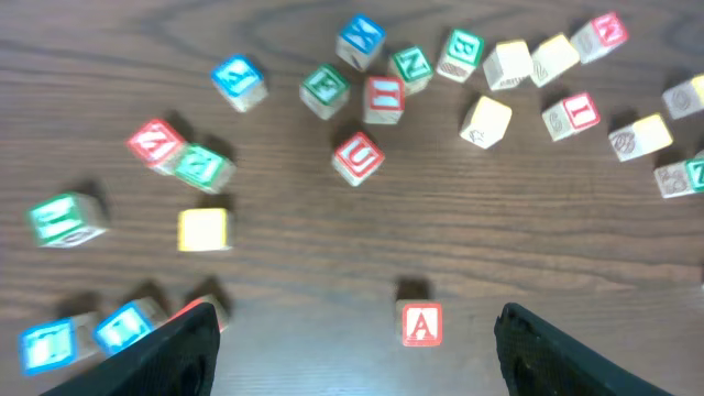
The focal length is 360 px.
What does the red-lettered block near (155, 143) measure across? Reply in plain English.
Looks like 3.6 cm.
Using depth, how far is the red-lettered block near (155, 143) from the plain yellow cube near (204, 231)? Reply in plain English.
About 7.9 cm, straight-line.
